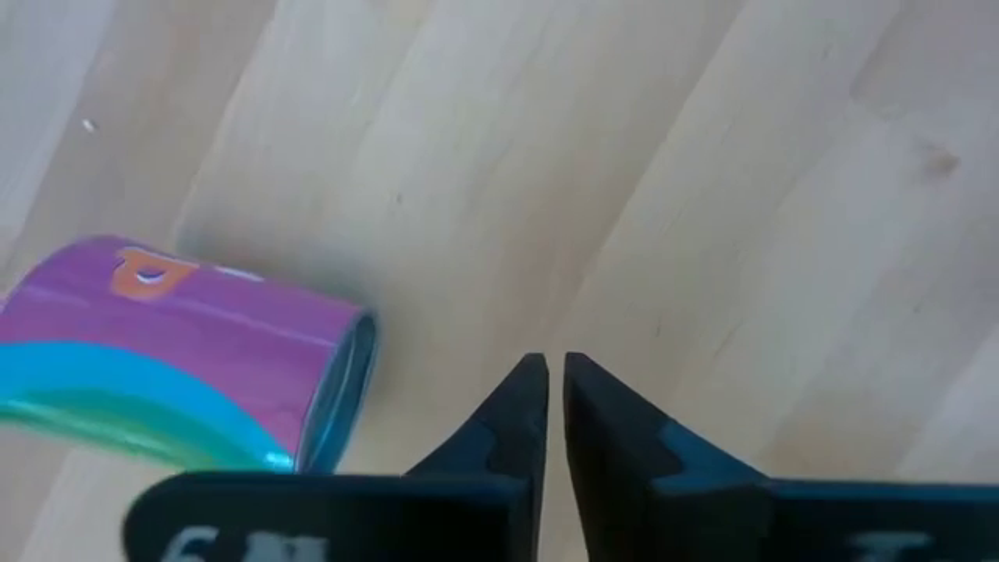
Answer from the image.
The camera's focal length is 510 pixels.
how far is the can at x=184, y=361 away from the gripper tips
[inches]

That's about 4 inches.

